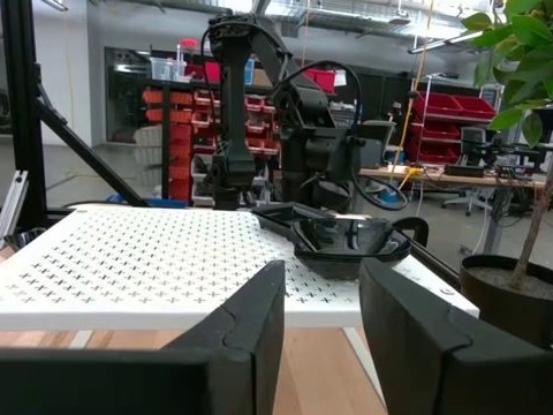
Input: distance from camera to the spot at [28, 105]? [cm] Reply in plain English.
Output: I'd say 60.9 centimeters.
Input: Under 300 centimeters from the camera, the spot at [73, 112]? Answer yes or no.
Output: no
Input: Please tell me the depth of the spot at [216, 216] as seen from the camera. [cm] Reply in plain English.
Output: 40.1 centimeters, roughly.
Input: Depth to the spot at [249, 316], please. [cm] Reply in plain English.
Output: I'd estimate 7.0 centimeters.
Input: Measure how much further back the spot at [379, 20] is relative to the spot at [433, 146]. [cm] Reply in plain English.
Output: The spot at [379, 20] sits 76.0 centimeters further back.
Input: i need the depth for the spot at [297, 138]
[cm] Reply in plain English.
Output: I'd say 55.9 centimeters.
